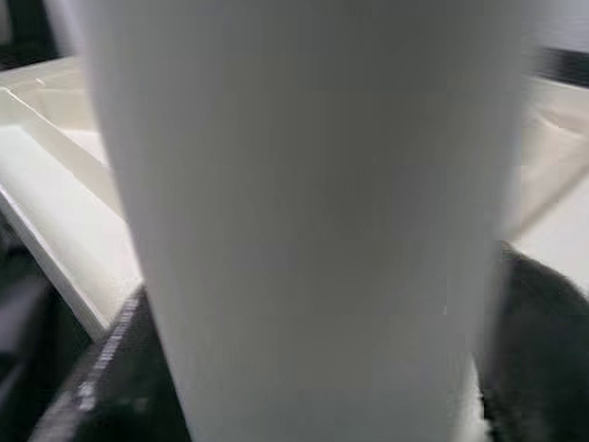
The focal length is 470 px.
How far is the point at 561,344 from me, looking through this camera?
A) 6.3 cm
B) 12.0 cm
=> A
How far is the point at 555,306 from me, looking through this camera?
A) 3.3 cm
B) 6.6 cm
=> B
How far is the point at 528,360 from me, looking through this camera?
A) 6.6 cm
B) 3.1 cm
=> A
